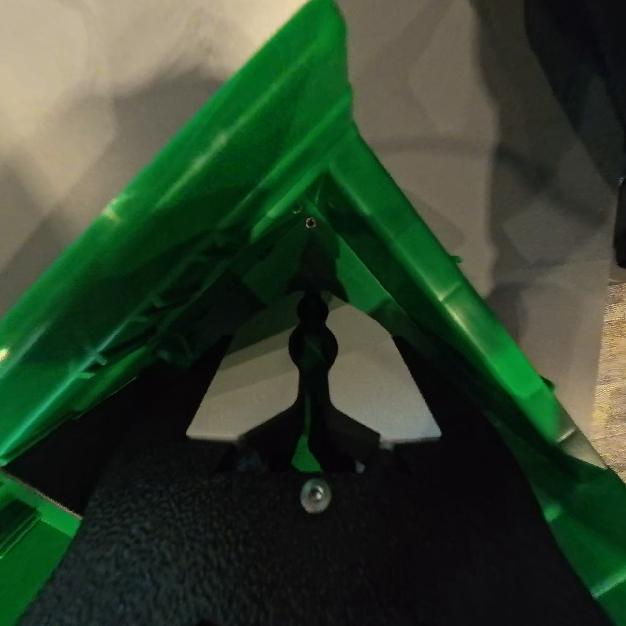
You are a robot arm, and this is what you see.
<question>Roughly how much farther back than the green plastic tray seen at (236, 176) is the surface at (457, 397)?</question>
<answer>2.2 cm</answer>
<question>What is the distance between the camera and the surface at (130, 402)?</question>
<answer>12.5 cm</answer>
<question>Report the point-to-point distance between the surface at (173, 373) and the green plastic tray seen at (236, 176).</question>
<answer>13.6 cm</answer>
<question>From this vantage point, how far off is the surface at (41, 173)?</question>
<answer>12.7 cm</answer>
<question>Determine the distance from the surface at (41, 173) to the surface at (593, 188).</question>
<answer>28.7 cm</answer>
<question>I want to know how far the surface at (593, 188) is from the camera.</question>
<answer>14.5 cm</answer>
